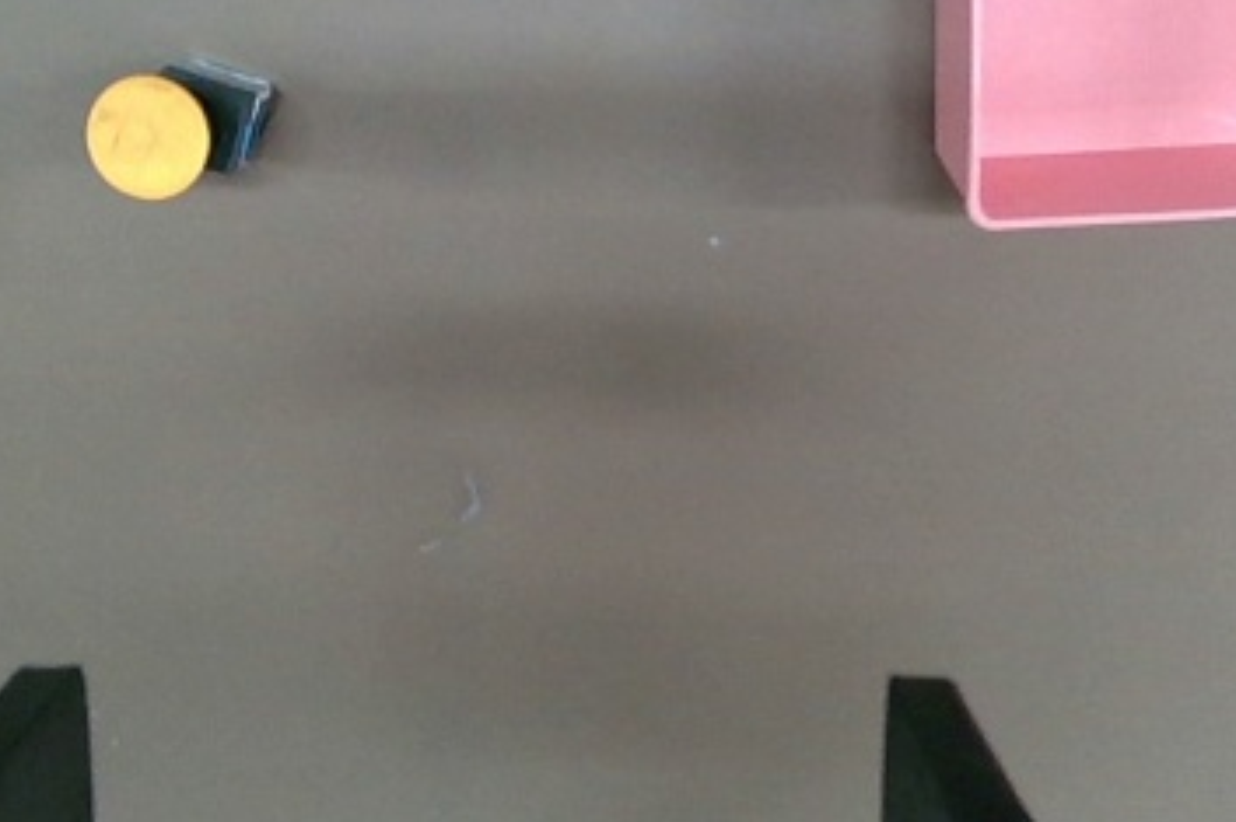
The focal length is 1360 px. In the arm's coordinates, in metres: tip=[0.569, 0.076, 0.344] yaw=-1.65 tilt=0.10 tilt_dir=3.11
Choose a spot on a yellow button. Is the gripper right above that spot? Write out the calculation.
Yellow button: pixel (148, 134)
Spot straight below the gripper: (546, 182)
Error right in the picture ≈ -0.121 m
Error up in the picture ≈ 0.032 m
Picture right, in the arm's axes = (cos(yaw), sin(yaw)) = (cos(-1.65), sin(-1.65)) = (-0.079, -0.997)
Picture up, in the arm's axes = (-sin(yaw), cos(yaw)) = (0.997, -0.079)
Move = error right * picture right + error up * picture up = -0.121 * (-0.079, -0.997) + 0.032 * (0.997, -0.079) = (0.041, 0.118) m
Goal = tip + move = (0.569, 0.076) + (0.041, 0.118) = (0.610, 0.194) m
Length of the move = sqrt(0.041^2 + 0.118^2) = 0.125 m
Lined up (within 0.02 m)? 0.125 >= 0.02, so no
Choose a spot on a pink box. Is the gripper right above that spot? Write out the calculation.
Pink box: pixel (1160, 47)
Spot straight below the gripper: (546, 182)
Error right in the picture ≈ 0.226 m
Error up in the picture ≈ 0.047 m
Picture right, in the arm's axes = (cos(yaw), sin(yaw)) = (cos(-1.65), sin(-1.65)) = (-0.079, -0.997)
Picture up, in the arm's axes = (-sin(yaw), cos(yaw)) = (0.997, -0.079)
Move = error right * picture right + error up * picture up = 0.226 * (-0.079, -0.997) + 0.047 * (0.997, -0.079) = (0.029, -0.229) m
Goal = tip + move = (0.569, 0.076) + (0.029, -0.229) = (0.598, -0.153) m
Length of the move = sqrt(0.029^2 + (-0.229)^2) = 0.231 m
Lined up (within 0.02 m)? 0.231 >= 0.02, so no
